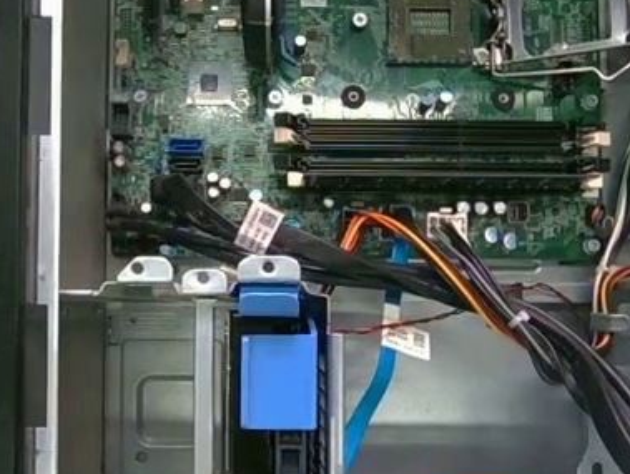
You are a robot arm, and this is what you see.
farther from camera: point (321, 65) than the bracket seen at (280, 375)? yes
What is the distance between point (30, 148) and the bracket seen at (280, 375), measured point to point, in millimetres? 90 millimetres
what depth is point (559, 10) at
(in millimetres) 351 millimetres
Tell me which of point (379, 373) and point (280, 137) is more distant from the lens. point (280, 137)
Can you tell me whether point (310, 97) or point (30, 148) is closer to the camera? point (30, 148)
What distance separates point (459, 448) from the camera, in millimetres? 342 millimetres
